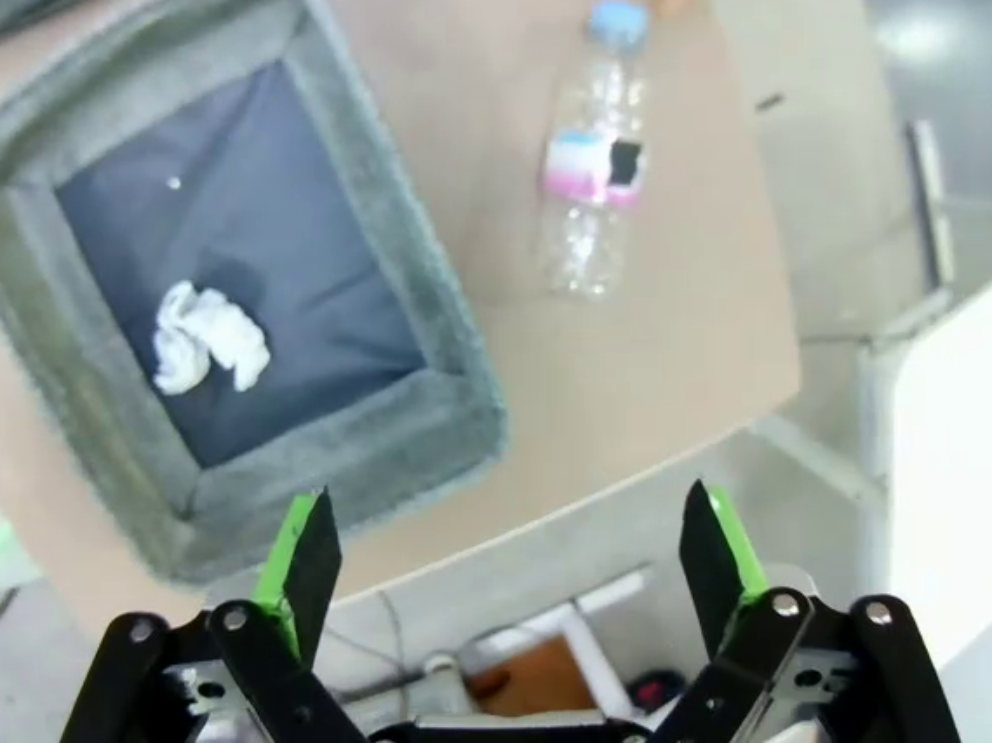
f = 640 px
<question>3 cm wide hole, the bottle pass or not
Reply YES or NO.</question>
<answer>NO</answer>
